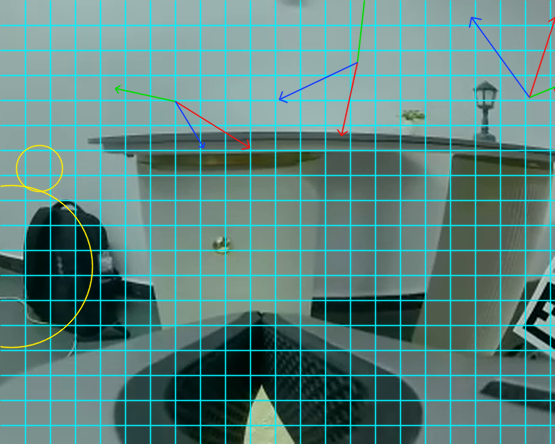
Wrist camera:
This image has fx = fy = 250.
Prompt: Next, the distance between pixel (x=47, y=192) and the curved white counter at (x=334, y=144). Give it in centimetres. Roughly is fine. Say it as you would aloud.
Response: one hundred thirty-three centimetres

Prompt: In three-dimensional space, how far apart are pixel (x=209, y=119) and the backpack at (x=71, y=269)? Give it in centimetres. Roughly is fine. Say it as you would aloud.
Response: seventy-five centimetres

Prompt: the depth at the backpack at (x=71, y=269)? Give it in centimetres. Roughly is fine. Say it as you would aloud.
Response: seventy-five centimetres

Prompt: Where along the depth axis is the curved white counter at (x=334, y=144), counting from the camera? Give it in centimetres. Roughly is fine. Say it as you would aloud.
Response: thirty-three centimetres

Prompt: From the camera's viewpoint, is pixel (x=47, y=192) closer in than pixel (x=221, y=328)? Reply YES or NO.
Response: NO

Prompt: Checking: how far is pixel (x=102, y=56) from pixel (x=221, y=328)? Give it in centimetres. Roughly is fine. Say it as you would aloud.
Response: one hundred seventeen centimetres

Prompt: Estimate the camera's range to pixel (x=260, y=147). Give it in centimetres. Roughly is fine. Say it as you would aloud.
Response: thirty centimetres

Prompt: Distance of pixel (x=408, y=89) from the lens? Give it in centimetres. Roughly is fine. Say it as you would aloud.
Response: seventy-nine centimetres

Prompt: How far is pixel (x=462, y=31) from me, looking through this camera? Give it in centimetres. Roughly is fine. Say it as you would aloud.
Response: seventy centimetres

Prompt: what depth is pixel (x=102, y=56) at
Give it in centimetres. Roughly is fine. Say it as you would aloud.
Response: seventy-four centimetres

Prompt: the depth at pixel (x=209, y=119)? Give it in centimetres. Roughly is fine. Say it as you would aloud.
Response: eighty-four centimetres

